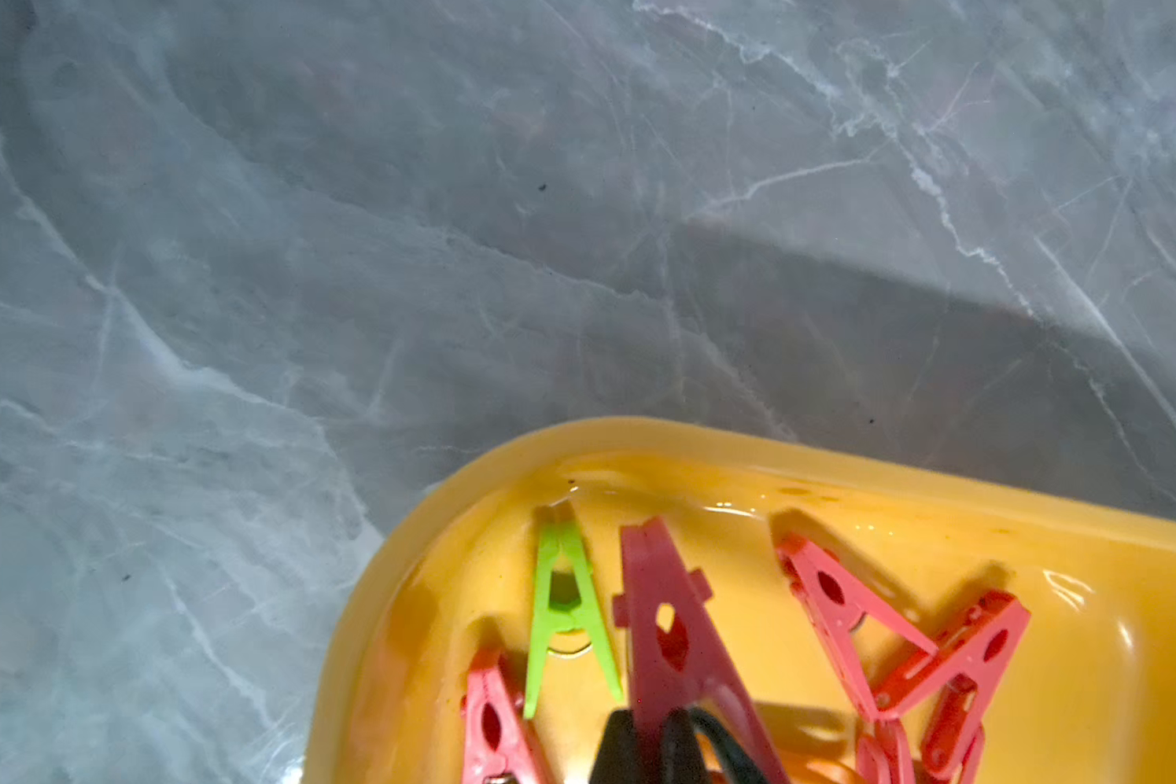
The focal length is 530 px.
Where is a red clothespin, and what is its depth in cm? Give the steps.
Pixel: (683, 671)
Edges: (629, 690), (726, 650)
Span in the image = √((726 − 629)² + (690 − 650)²) = 105 px
True span ≈ 1.8 cm
Distance from the camera = focal length × true span / span in the image = 530 × 1.8 / 105 = 9.1 cm
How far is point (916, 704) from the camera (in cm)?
16.6
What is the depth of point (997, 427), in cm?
17.6
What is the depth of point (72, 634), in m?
0.136
